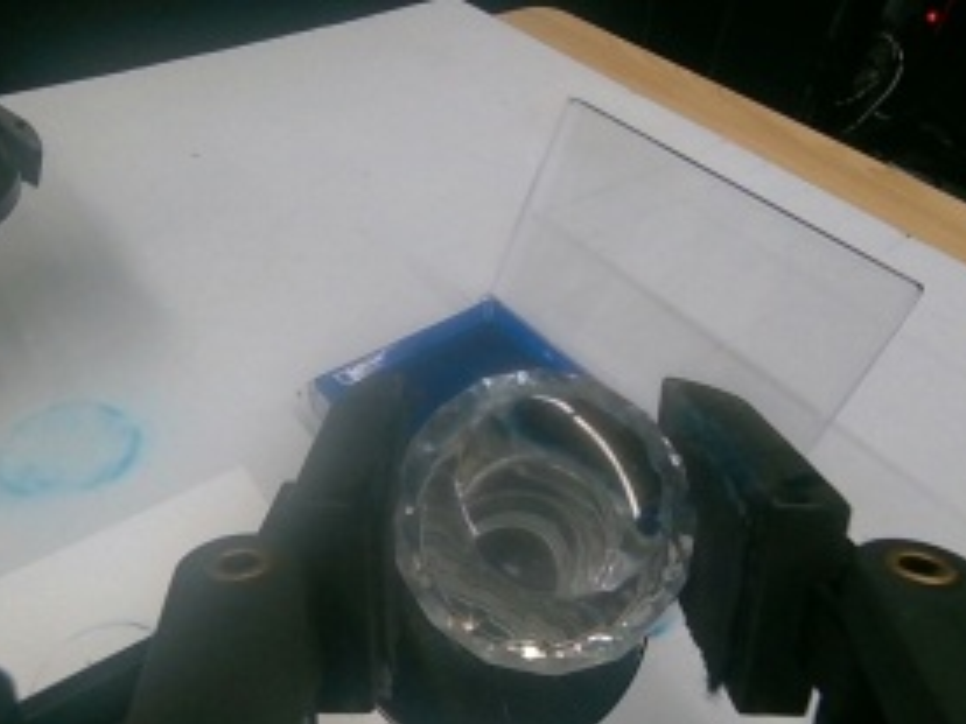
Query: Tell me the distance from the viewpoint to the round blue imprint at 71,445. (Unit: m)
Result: Approximately 0.269 m.
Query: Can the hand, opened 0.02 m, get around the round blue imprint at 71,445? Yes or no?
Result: No
